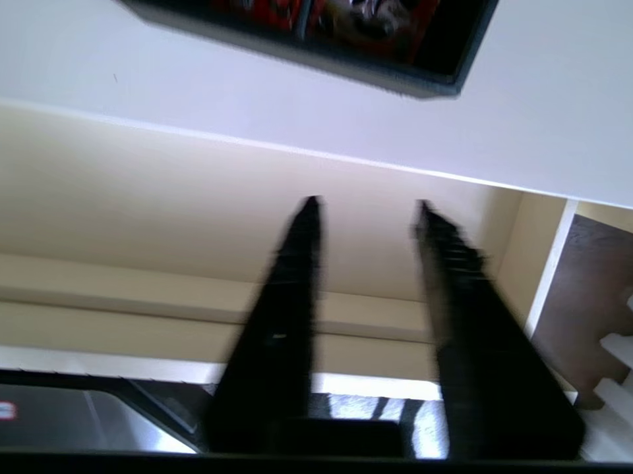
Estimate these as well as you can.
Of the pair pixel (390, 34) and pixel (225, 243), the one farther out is pixel (225, 243).
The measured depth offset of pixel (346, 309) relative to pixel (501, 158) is 13.0 cm.
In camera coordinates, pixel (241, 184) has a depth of 38.3 cm.
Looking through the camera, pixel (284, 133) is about 25.4 cm away.
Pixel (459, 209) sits 39.3 cm from the camera.
